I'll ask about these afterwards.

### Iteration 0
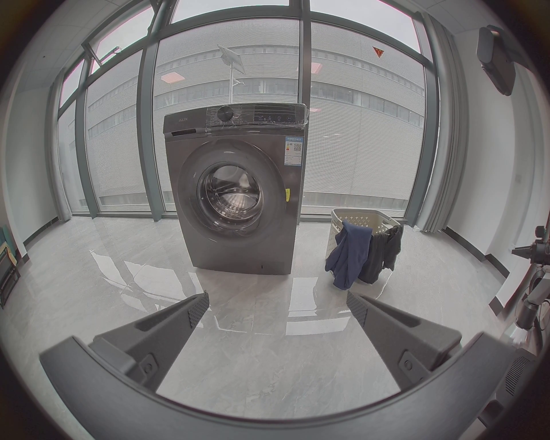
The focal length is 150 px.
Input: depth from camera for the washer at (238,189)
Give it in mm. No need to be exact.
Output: 623

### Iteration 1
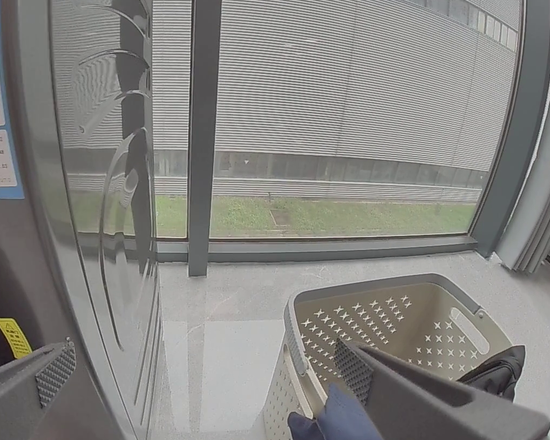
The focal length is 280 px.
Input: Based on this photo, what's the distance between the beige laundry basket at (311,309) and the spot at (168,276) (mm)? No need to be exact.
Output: 604
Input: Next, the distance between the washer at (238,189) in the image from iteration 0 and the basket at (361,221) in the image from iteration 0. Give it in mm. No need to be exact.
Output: 772
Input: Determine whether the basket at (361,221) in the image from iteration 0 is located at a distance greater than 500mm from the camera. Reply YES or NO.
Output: YES
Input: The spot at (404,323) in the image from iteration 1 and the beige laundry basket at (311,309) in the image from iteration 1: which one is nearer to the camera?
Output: beige laundry basket at (311,309) in the image from iteration 1
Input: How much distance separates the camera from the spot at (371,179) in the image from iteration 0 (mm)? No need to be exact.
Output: 1344
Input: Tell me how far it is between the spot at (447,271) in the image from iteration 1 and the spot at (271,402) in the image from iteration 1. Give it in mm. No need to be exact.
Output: 1055
